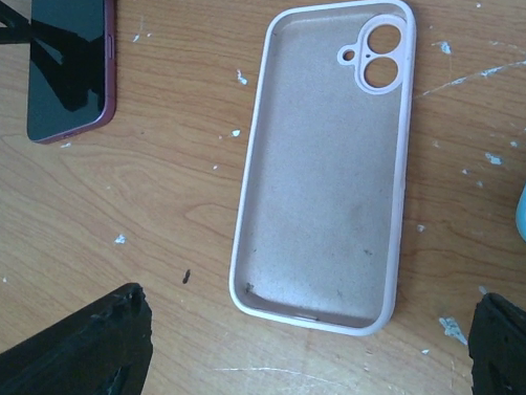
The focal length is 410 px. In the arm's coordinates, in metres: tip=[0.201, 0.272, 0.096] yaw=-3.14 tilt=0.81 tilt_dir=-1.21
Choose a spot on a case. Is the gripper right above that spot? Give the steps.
Case: at (318, 244)
Spot straight below the gripper: (381, 293)
Gap right in the image ≈ -0.029 m
Gap up in the image ≈ 0.021 m
Image right, in the arm's axes = (cos(yaw), sin(yaw)) = (cos(-3.14), sin(-3.14)) = (-1.000, -0.002)
Image up, in the arm's axes = (-sin(yaw), cos(yaw)) = (0.002, -1.000)
Move = gap right × image right + gap up × image up = -0.029 × (-1.000, -0.002) + 0.021 × (0.002, -1.000) = (0.029, -0.021) m
Target = tip + move = (0.201, 0.272) + (0.029, -0.021) = (0.230, 0.251) m
Distance to move = √(0.029² + (-0.021)²) = 0.036 m
Lined up (within 0.02 m)? 0.036 ≥ 0.02, so no
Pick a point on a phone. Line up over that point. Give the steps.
Phone: at (72, 53)
Spot straight below the gripper: (381, 293)
Gap right in the image ≈ -0.196 m
Gap up in the image ≈ 0.148 m
Image right, in the arm's axes = (cos(yaw), sin(yaw)) = (cos(-3.14), sin(-3.14)) = (-1.000, -0.002)
Image up, in the arm's axes = (-sin(yaw), cos(yaw)) = (0.002, -1.000)
Move = gap right × image right + gap up × image up = -0.196 × (-1.000, -0.002) + 0.148 × (0.002, -1.000) = (0.196, -0.148) m
Target = tip + move = (0.201, 0.272) + (0.196, -0.148) = (0.397, 0.124) m
Distance to move = √(0.196² + (-0.148)²) = 0.246 m
Lined up to begin with (within 0.02 m)? 0.246 ≥ 0.02, so no
